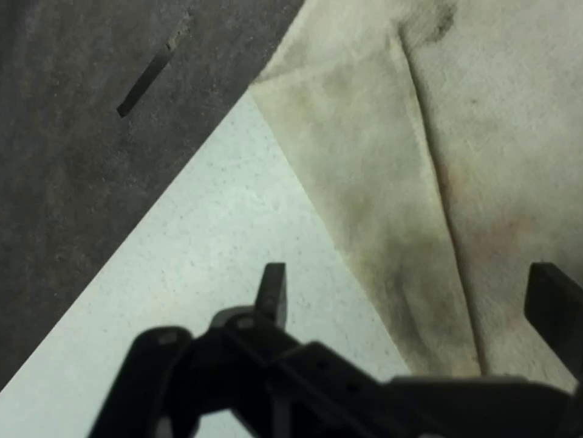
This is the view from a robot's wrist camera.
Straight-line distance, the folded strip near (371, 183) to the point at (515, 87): 70 mm.
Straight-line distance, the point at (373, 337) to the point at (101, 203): 1779 mm.
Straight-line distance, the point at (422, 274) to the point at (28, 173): 2217 mm.
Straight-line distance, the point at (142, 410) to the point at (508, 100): 156 mm.
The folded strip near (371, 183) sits 202 mm from the camera.
